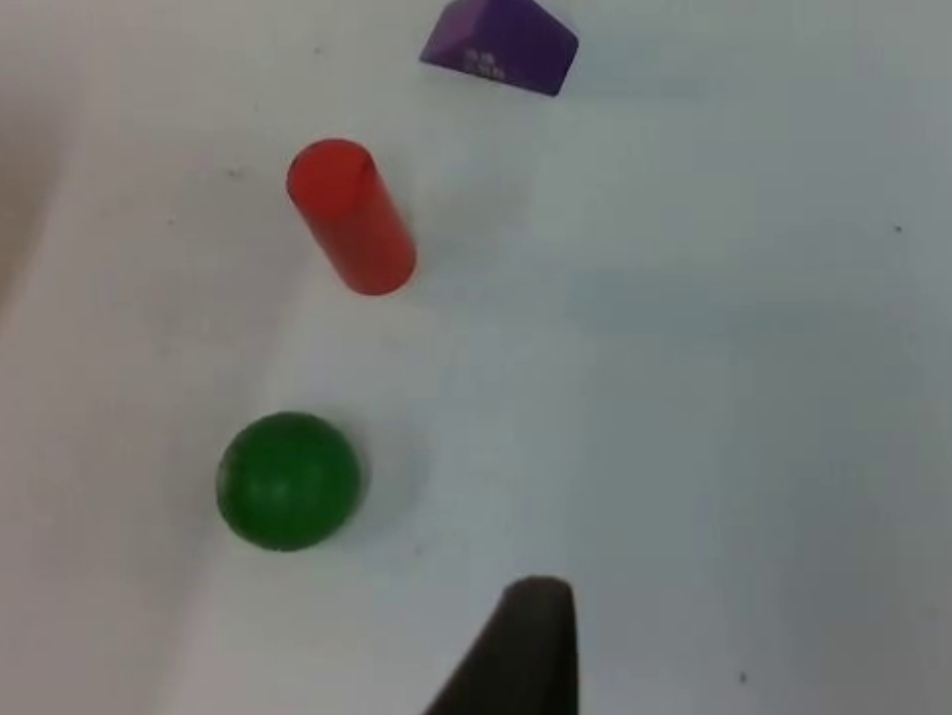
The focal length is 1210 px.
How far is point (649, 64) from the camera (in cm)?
48.1
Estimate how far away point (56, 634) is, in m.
0.40
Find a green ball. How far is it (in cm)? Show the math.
Position in the image: (290, 476)
Edges: (237, 532), (338, 431)
Size in the image = sqrt((338 - 237)**2 + (532 - 431)**2) = 143 px
Real size ~ 4.4 cm
Depth = focal length * real size / size in the image = 1210 * 4.4 / 143 = 37.2 cm
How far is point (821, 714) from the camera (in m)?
0.37
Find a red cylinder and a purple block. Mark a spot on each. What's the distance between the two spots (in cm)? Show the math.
Red cylinder: pixel (338, 190), depth ~ 39.4 cm
Purple block: pixel (493, 32), depth ~ 45.8 cm
Difference in the image plane ~ 8.0 cm
Depth difference = 45.8 - 39.4 = 6.4 cm
Total distance = sqrt(difference in the image plane**2 + depth difference**2) = sqrt(8.0**2 + 6.4**2) = 10.2 cm
